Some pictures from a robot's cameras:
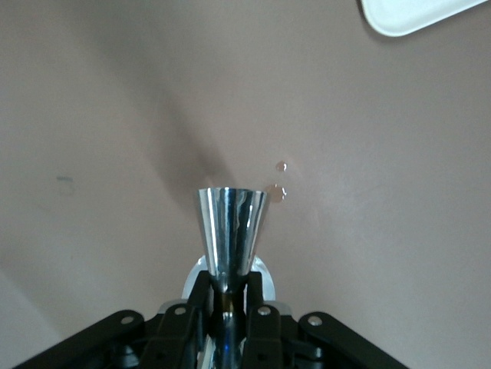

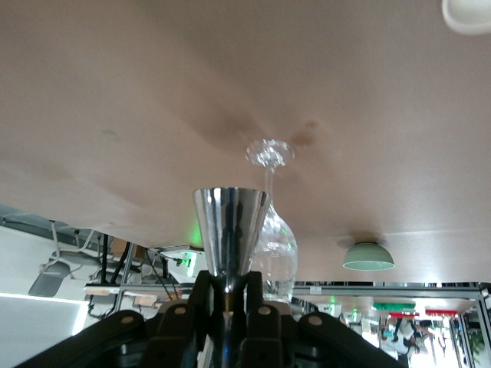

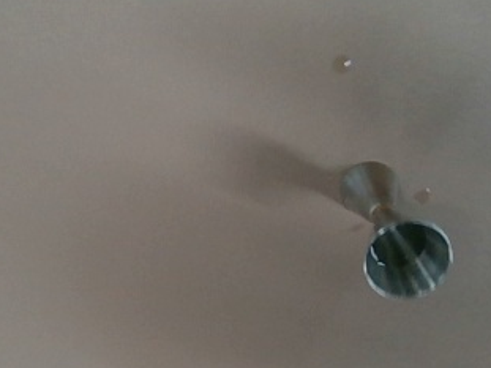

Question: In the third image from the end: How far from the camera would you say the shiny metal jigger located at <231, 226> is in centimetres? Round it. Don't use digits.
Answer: fourteen centimetres

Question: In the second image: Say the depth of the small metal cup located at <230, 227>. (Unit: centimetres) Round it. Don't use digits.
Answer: fourteen centimetres

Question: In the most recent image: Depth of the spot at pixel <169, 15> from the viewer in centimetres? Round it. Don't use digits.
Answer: forty centimetres

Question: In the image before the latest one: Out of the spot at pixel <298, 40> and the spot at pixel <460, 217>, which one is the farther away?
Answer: the spot at pixel <460, 217>

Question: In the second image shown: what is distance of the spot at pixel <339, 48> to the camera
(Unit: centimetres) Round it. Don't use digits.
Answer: twenty-six centimetres

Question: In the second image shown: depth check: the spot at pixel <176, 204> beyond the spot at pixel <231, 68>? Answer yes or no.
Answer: yes

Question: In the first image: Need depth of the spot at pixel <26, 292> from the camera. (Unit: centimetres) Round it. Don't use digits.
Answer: forty-four centimetres

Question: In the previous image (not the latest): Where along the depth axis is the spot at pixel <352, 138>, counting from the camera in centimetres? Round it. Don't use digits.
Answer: thirty-eight centimetres

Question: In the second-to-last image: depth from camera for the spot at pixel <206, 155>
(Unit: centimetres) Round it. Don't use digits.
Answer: forty-four centimetres

